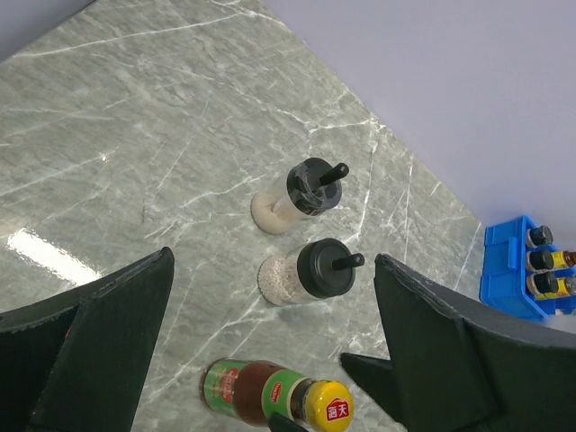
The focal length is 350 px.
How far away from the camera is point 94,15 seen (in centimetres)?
41.9

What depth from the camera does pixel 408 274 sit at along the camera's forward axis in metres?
0.114

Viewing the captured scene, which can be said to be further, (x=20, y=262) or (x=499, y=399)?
(x=20, y=262)

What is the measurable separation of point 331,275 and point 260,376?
0.124 m

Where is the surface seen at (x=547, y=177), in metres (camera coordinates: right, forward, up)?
(0.490, 0.654, 0.076)

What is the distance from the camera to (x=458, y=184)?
0.740 meters

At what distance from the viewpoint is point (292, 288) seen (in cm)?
38.4

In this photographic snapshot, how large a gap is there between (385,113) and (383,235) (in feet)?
0.808

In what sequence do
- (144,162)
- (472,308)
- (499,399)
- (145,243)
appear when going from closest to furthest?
(499,399), (472,308), (145,243), (144,162)

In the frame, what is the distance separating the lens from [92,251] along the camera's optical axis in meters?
0.346

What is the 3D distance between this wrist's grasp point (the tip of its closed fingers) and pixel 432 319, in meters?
0.074

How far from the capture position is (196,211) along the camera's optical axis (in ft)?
1.377

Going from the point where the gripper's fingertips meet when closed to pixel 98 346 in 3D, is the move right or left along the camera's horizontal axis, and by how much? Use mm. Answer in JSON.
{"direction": "left", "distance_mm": 43}

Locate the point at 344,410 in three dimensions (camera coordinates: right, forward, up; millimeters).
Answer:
(38, 231, -127)

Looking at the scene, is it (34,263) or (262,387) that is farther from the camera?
(34,263)

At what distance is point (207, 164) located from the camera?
0.447 m

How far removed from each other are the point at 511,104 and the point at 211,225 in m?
0.529

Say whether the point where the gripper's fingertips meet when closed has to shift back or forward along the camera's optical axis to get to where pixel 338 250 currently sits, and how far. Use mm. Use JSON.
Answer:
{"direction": "forward", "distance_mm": 226}

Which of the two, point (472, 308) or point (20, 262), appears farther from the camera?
point (20, 262)

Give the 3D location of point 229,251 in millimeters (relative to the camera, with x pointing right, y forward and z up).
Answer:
(-69, 429, -40)

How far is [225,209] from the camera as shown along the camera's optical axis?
1.451ft

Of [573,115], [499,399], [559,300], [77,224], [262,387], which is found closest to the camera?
[499,399]

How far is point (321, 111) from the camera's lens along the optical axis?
597 millimetres

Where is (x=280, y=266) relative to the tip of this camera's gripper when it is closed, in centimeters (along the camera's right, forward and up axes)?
(-0.1, 25.7, -3.8)

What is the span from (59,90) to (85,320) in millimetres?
383

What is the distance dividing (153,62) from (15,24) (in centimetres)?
13.9

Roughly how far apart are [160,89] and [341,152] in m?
0.299
